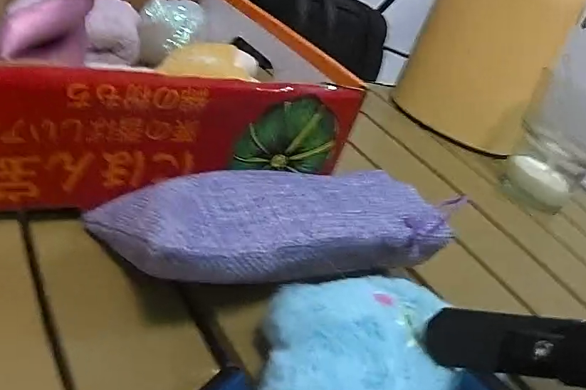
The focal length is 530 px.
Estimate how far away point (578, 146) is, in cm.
40.5
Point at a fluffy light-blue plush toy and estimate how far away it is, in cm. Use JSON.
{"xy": [359, 384], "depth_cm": 14.9}
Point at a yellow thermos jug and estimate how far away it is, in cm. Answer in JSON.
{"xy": [516, 7], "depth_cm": 41.8}
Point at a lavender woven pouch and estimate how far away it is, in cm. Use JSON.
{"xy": [267, 228], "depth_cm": 17.3}
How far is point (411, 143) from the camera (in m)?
0.44
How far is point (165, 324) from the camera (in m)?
0.18
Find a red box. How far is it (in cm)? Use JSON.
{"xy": [3, 142], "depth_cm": 16.3}
